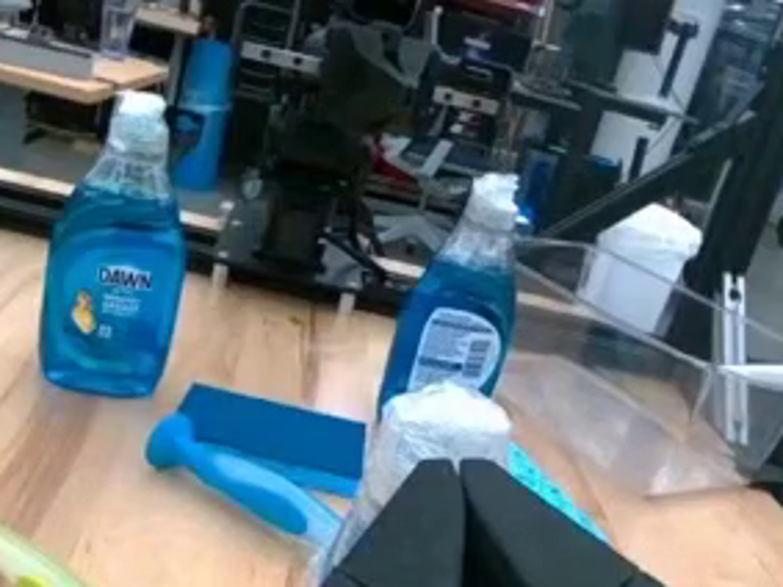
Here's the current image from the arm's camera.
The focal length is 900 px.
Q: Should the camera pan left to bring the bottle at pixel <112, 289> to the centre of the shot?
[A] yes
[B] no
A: A
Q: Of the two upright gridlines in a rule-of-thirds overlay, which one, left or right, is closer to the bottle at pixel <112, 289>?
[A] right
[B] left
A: B
